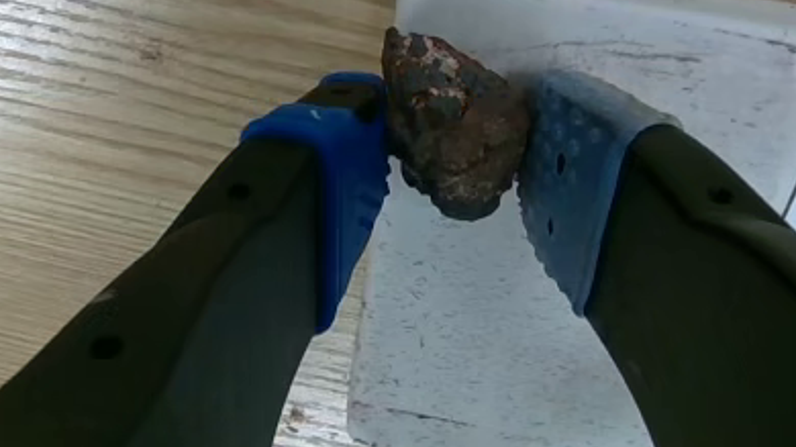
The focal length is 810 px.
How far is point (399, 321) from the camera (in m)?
0.138
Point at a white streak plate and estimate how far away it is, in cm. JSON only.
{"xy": [686, 68], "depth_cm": 11.0}
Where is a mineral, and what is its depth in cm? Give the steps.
Position in the image: (452, 123)
Opposite edges: (386, 94), (517, 169)
Apparent size = sqrt((517 - 386)^2 + (169 - 94)^2) = 151 px
Physical size: about 2.5 cm
Distance = focal length * physical size / apparent size = 810 * 2.5 / 151 = 13.4 cm
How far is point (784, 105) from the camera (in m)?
0.110
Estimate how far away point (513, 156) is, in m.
0.131
